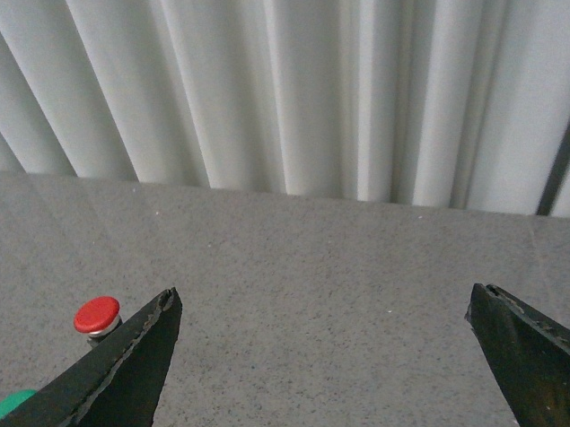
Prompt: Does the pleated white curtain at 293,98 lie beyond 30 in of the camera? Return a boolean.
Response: false

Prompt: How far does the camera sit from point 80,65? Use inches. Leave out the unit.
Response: 23.1

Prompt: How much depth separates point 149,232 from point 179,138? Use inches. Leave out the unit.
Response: 4.7

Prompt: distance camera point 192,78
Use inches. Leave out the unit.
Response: 20.5

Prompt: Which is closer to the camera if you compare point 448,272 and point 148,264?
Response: point 448,272

